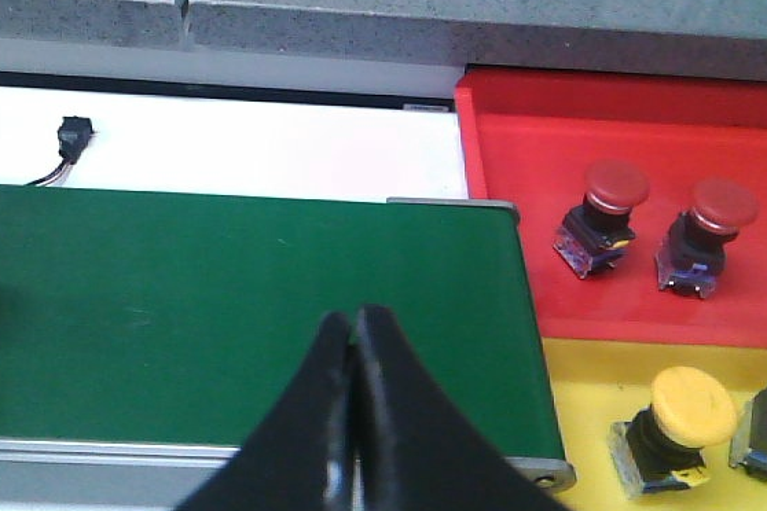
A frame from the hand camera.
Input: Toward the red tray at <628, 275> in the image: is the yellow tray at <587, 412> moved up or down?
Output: up
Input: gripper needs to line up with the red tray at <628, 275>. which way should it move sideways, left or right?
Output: right
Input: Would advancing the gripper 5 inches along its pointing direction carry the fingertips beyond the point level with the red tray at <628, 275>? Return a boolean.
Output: false
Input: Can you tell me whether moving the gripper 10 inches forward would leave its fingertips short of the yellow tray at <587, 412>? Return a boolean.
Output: false
